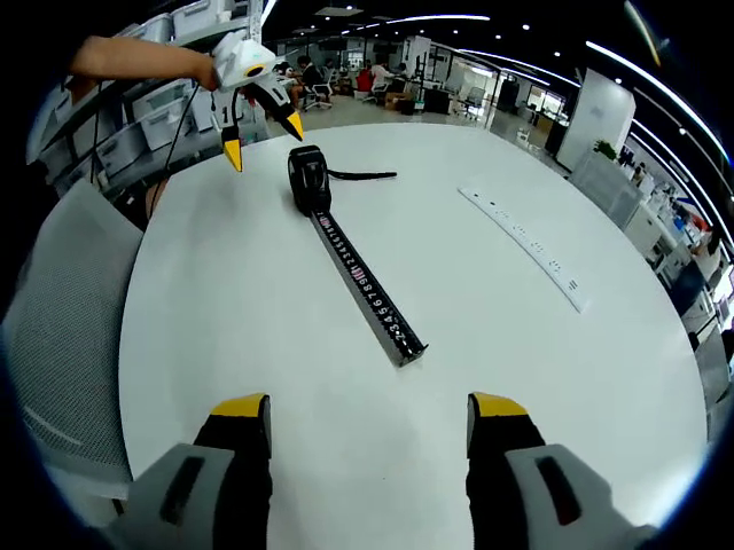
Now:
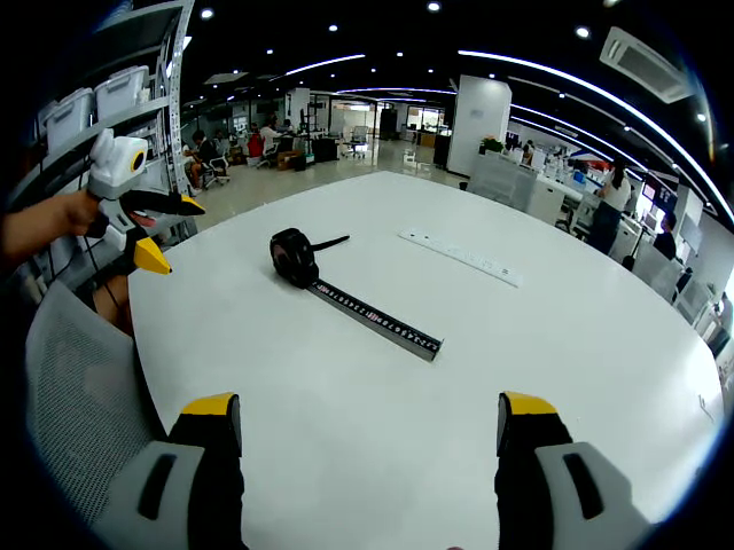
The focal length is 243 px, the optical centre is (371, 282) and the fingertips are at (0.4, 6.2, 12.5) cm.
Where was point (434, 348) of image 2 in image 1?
[411, 352]
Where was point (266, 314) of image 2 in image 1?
[254, 234]
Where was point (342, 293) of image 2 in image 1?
[340, 234]
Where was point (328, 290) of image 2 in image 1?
[329, 225]
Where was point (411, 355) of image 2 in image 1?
[379, 347]
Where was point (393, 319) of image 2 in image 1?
[380, 287]
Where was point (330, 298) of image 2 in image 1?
[326, 235]
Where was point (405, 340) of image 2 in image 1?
[379, 323]
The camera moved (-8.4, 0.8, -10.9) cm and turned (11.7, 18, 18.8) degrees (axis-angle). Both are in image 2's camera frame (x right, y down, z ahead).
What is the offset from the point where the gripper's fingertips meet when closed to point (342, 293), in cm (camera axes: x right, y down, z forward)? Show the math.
Match in image 1: (340, 234)
Lens distortion: small
Corrected for the turn = (340, 234) rotated by (-11.7, -18, -18.8) degrees = (251, 308)
Shift in x = 251 - 342 = -91 px
Pixels from centre = 251 - 371 = -120 px
Depth = (focal length * move right - pixels from centre * move ahead) / shift = (243 * (-8.4) - (-120) * (-10.9)) / (-91) = (-2041.2 - 1308) / (-91) = -3349.2 / (-91) = 36.8 cm
Right of the camera = (x - centre x) * depth / focal length = (342 - 371) * 36.8 / 243 = -4.4 cm
Down from the camera = (y - centre y) * depth / focal length = (293 - 282) * 36.8 / 243 = 1.7 cm
From the fingertips = (right, down, depth) - fingertips = (-4.4, 1.7, 36.8) - (0.4, 6.2, 12.5) = (-4.8, -4.5, 24.3) cm
Between the fingers? no
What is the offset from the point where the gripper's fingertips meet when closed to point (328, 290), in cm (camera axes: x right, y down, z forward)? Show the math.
Match in image 1: (329, 225)
Lens distortion: small
Corrected for the turn = (329, 225) rotated by (-11.7, -18, -18.8) degrees = (236, 303)
Shift in x = 236 - 328 = -92 px
Pixels from centre = 236 - 371 = -135 px
Depth = (focal length * move right - pixels from centre * move ahead) / shift = (243 * (-8.4) - (-135) * (-10.9)) / (-92) = (-2041.2 - 1471.5) / (-92) = -3512.7 / (-92) = 38.2 cm
Right of the camera = (x - centre x) * depth / focal length = (328 - 371) * 38.2 / 243 = -6.8 cm
Down from the camera = (y - centre y) * depth / focal length = (290 - 282) * 38.2 / 243 = 1.3 cm
From the fingertips = (right, down, depth) - fingertips = (-6.8, 1.3, 38.2) - (0.4, 6.2, 12.5) = (-7.2, -4.9, 25.7) cm
Between the fingers? no
